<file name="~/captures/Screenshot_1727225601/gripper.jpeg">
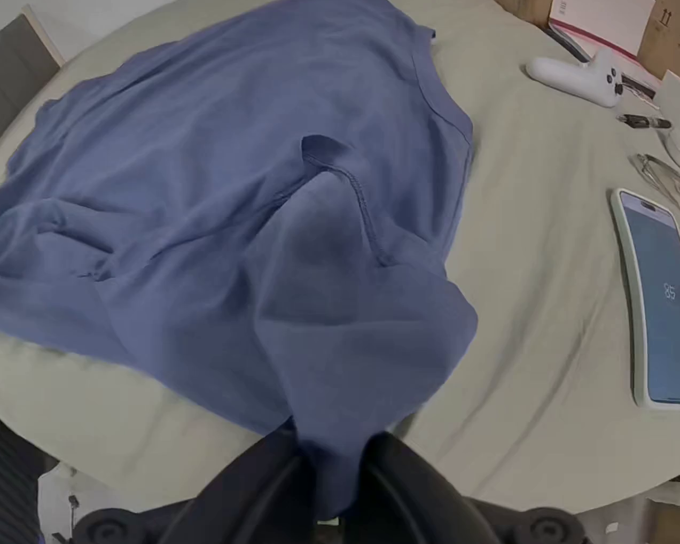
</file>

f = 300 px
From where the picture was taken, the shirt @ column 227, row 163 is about one hundred ninety-six millimetres away.
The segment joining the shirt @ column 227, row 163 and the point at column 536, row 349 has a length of two hundred twenty-two millimetres.
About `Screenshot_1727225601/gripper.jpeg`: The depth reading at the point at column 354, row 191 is one hundred sixty-four millimetres.
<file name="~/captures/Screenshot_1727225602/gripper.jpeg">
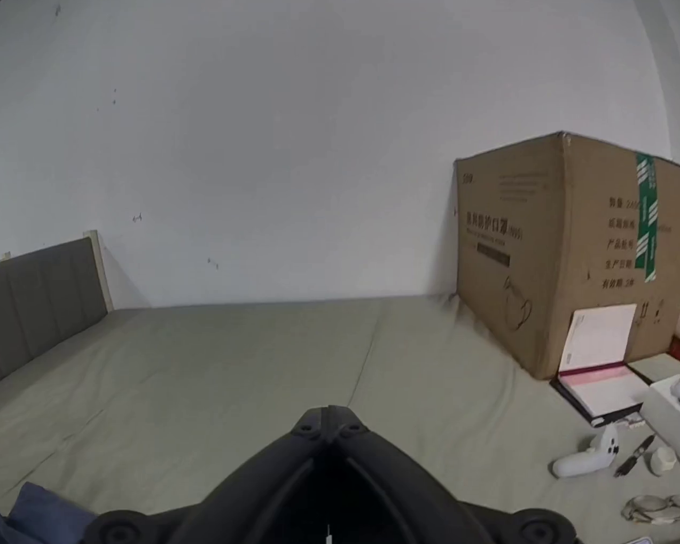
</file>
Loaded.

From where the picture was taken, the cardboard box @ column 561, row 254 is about four hundred sixty-nine millimetres away.
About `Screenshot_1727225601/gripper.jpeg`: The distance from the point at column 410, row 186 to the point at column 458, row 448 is one hundred forty-seven millimetres.
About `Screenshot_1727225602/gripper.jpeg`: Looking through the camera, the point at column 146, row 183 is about one thousand thirty-three millimetres away.
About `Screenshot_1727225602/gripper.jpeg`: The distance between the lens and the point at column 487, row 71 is nine hundred eleven millimetres.
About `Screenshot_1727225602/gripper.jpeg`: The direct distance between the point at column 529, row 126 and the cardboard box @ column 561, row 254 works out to seven hundred eighty-two millimetres.
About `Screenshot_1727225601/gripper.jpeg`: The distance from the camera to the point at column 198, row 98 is two hundred thirty-three millimetres.
